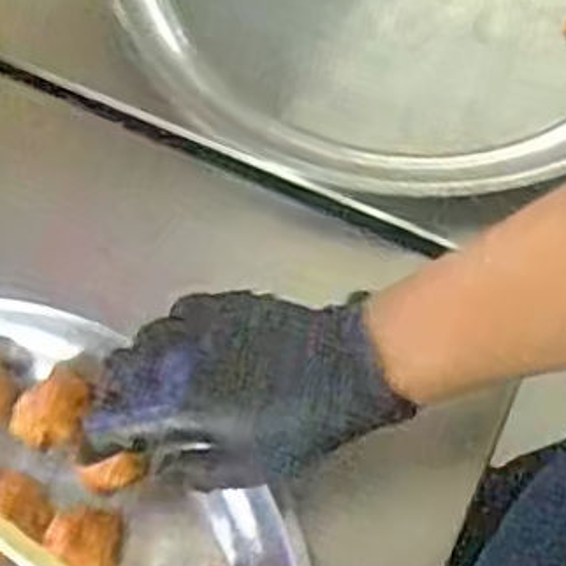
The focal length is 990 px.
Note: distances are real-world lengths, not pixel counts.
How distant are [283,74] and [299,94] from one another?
0.02 metres

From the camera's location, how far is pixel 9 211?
69.0 cm

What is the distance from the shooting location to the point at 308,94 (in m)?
0.65

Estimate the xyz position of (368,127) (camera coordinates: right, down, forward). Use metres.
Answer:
(0.056, -0.101, 0.634)

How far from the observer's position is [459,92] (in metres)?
0.65

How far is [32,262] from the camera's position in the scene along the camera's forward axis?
69.9cm

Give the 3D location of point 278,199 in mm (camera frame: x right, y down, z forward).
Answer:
(-2, -54, 634)

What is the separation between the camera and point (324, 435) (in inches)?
17.81

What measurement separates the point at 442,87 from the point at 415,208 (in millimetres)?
99

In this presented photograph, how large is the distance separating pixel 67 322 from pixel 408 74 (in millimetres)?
278

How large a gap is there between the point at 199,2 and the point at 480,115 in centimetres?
20.2

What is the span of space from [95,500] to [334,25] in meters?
0.35

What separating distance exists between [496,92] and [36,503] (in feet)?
1.24

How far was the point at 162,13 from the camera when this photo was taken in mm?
640

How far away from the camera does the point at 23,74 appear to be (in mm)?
661

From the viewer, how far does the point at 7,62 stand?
0.67 m

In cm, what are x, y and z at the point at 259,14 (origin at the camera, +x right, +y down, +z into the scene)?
(-1.6, -18.3, 66.3)

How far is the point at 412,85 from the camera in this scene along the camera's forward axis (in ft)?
2.15
